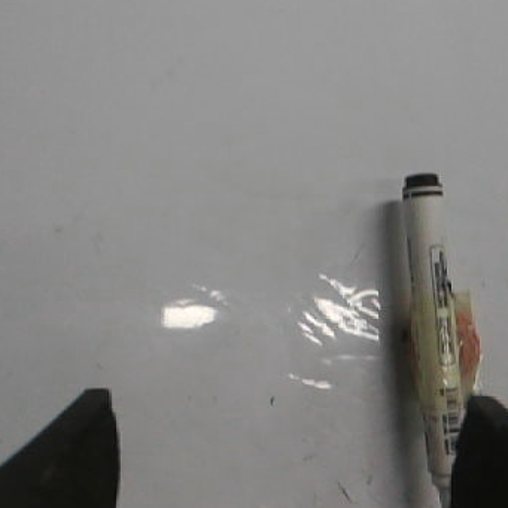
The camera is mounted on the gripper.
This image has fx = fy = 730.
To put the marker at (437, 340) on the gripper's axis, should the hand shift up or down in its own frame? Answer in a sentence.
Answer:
To aim directly at the marker at (437, 340), the end effector must shift, in its own frame, down.
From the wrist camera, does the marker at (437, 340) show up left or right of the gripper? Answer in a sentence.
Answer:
Horizontally, the marker at (437, 340) is offset from the gripper to the right.
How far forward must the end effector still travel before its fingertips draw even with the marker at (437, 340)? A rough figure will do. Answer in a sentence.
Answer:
Along the tool axis, the marker at (437, 340) sits beyond the tool tip by 14 cm.
